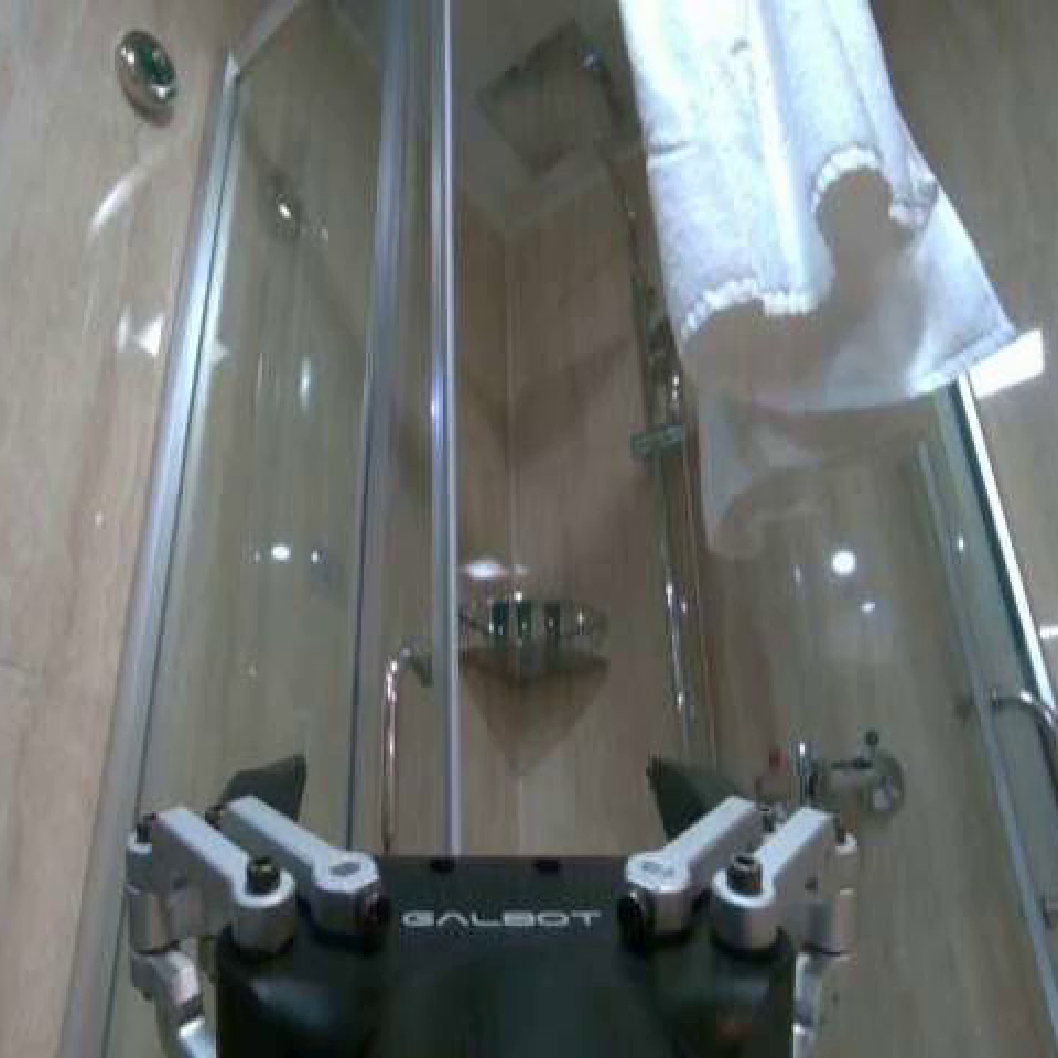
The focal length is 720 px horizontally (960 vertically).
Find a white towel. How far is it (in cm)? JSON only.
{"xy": [827, 287], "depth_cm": 56.0}
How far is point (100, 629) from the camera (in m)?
0.838
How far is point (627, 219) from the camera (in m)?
1.606
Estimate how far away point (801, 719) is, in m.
1.173
